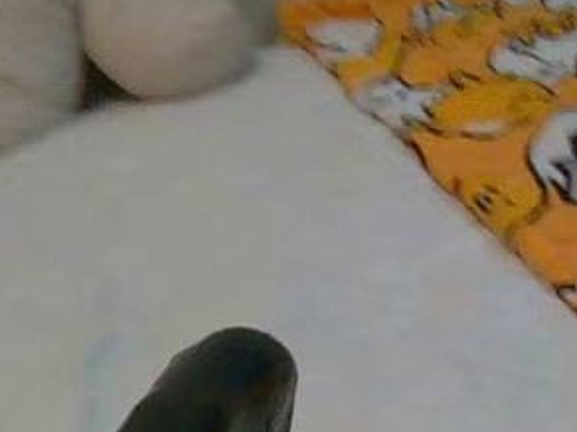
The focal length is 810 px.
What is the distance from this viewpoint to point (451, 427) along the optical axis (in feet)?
1.171

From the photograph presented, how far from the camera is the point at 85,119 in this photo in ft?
3.232

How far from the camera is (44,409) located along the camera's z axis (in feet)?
1.490

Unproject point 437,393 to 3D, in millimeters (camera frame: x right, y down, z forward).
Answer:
(73, 87, 382)

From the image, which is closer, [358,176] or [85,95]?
[358,176]

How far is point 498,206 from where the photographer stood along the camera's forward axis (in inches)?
20.31

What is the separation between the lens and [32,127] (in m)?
0.973

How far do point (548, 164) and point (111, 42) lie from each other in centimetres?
59.3

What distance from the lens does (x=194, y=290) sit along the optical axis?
1.784 feet

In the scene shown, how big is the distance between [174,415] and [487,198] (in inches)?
18.75

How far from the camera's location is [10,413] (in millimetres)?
460

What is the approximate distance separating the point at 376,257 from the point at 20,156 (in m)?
0.528

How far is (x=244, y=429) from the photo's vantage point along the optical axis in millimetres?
84

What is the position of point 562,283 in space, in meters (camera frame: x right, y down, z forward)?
(0.150, 0.036, 0.422)

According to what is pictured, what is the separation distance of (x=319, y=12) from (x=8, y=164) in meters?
0.452

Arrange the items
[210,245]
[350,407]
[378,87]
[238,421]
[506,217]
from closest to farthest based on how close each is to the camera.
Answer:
[238,421], [350,407], [506,217], [210,245], [378,87]

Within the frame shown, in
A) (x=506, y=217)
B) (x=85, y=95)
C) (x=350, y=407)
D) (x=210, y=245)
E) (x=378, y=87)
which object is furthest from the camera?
(x=85, y=95)

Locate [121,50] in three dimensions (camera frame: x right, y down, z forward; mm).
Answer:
(-186, -187, 978)

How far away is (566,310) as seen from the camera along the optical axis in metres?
0.416

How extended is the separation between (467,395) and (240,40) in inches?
27.77

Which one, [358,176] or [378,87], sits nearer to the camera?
[358,176]

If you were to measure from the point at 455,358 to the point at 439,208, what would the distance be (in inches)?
7.15

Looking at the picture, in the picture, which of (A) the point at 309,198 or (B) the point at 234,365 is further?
(A) the point at 309,198
